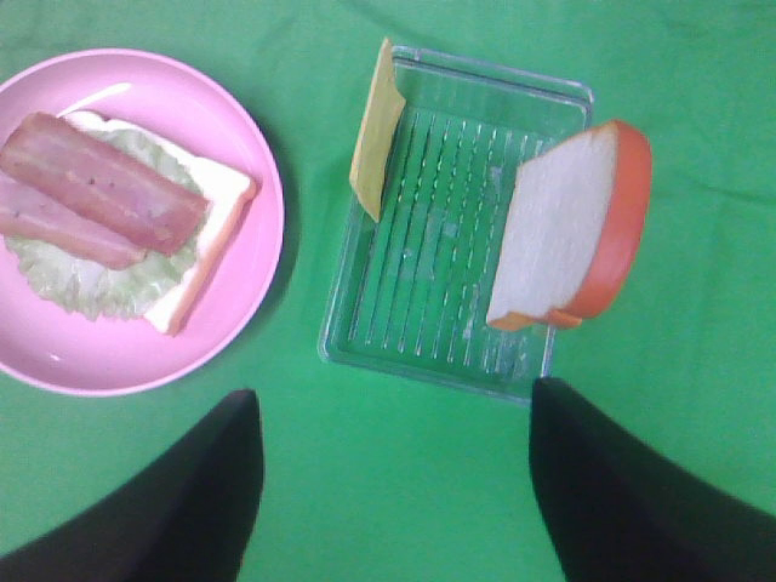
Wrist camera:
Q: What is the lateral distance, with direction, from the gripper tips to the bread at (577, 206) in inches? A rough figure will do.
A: Right 4 in
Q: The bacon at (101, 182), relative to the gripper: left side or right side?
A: Left
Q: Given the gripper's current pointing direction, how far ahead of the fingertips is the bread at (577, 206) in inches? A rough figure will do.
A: 8 in
